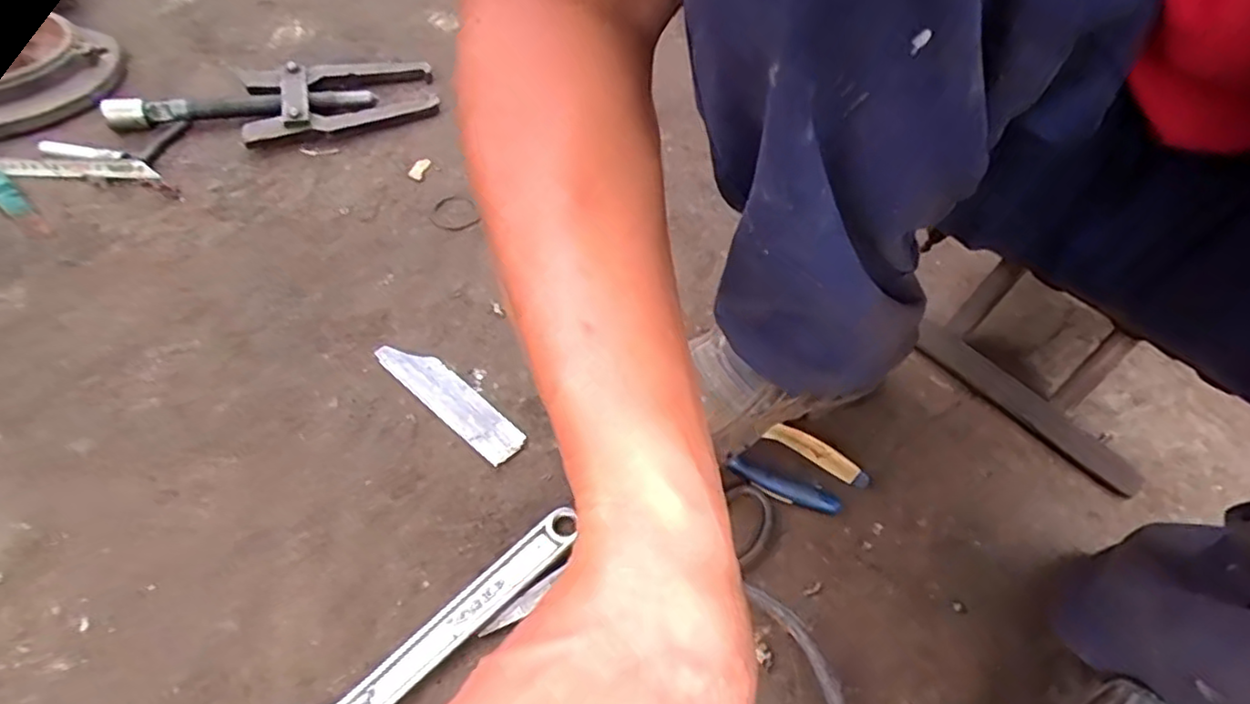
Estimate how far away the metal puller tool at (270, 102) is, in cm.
75.4
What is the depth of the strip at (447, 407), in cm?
54.8
